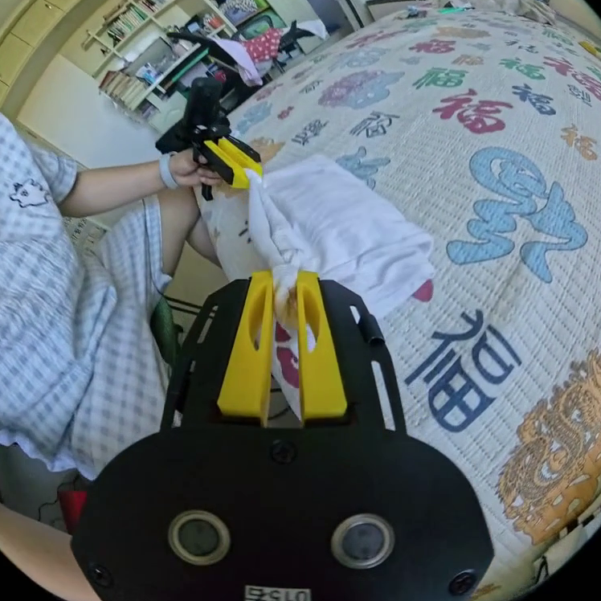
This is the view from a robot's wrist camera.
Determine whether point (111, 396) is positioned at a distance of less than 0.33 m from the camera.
Yep.

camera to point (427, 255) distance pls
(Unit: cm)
17.1

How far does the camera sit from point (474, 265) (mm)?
149

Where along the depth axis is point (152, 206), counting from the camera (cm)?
35.9

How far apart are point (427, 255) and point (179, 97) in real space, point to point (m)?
2.234

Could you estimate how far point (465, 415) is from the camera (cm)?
12.3

